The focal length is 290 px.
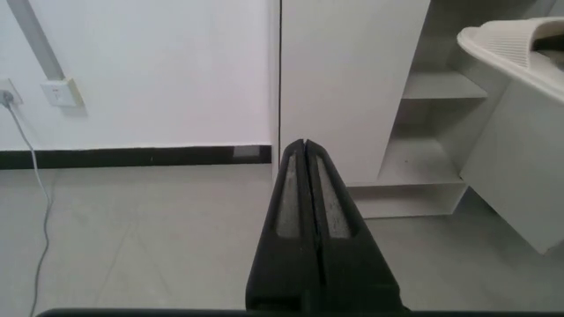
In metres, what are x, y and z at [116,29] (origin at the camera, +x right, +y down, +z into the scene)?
(-0.337, -0.272, 0.586)

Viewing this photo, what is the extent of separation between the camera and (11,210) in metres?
0.670

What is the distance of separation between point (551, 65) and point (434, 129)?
476 millimetres

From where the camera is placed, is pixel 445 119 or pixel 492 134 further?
pixel 445 119

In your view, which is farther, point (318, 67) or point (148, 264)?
point (148, 264)

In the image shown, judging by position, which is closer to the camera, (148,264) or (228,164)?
(148,264)

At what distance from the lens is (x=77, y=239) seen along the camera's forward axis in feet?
2.033

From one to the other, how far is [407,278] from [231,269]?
1.180 feet

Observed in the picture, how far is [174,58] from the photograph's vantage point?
0.628m

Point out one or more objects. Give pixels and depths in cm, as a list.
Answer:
- white slipper [520, 48]: 24.9 cm

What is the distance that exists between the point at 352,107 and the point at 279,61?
14.7 centimetres

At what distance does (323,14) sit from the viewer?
38.4 centimetres

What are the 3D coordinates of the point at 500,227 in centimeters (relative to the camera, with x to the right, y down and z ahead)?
(53.3, 16.1, 67.8)

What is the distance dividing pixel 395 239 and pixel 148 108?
660mm

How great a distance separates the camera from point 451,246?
63.7cm

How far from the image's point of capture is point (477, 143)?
55.7 centimetres

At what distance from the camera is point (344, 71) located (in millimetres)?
438

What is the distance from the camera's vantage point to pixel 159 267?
1.902 feet
